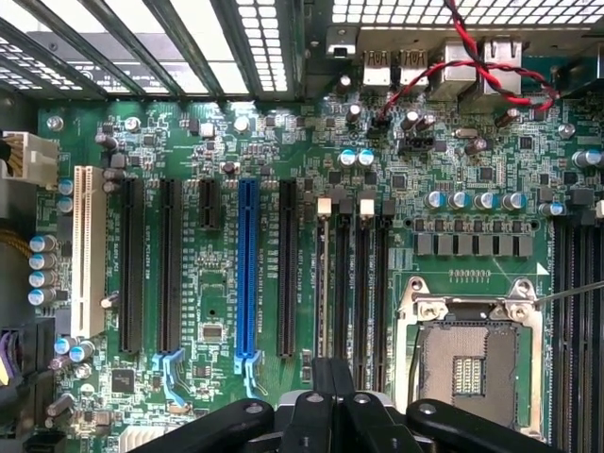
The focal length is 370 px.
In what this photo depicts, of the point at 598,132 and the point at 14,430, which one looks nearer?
the point at 14,430

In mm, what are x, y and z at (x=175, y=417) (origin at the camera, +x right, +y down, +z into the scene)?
(-67, 100, 196)

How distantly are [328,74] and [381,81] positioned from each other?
0.03 meters

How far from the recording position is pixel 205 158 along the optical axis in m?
0.20

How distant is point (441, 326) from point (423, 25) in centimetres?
14.4

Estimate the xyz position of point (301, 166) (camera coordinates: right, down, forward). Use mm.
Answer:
(0, -34, 197)

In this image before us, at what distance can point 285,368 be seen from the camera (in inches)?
7.71

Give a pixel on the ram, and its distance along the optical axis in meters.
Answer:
(322,282), 0.195 meters

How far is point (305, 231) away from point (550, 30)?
0.14 m

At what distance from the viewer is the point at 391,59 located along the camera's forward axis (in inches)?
7.29

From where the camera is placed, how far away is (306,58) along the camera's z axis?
169 millimetres

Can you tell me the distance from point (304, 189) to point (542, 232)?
12.7 cm

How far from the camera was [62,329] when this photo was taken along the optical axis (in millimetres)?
195

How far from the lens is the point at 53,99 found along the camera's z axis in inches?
7.77

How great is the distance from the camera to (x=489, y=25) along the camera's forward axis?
158mm

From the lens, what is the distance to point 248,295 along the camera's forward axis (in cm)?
18.9
